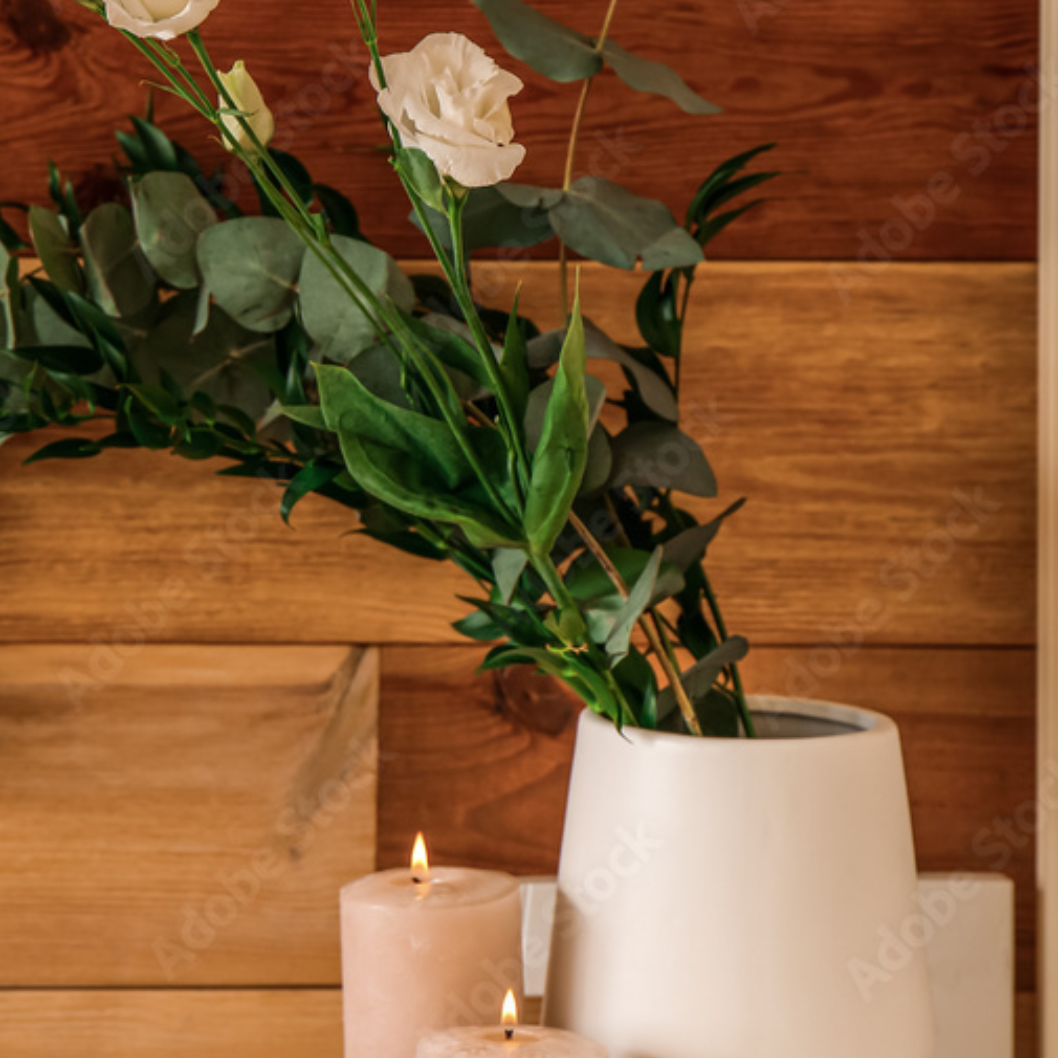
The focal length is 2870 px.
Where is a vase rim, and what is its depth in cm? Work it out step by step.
Location: (778, 707)
Edge pixels: (581, 719), (891, 719)
Apparent span = 891 - 581 = 310 px
True span ≈ 12.2 cm
Distance from the camera = focal length · true span / apparent span = 2870 · 12.2 / 310 = 112.9 cm
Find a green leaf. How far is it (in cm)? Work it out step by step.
Location: (560, 447)
Edge pixels: (541, 556), (577, 309)
Apparent span = √((577 - 541)² + (556 - 309)²) = 250 px
True span ≈ 8.8 cm
Distance from the camera = focal length · true span / apparent span = 2870 · 8.8 / 250 = 101.0 cm
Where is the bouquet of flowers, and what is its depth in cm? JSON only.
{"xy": [306, 340], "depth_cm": 115.8}
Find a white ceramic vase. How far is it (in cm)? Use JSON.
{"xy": [759, 979], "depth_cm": 105.0}
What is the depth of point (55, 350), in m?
1.159
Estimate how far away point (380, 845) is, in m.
1.254
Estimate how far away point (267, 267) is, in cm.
114.0
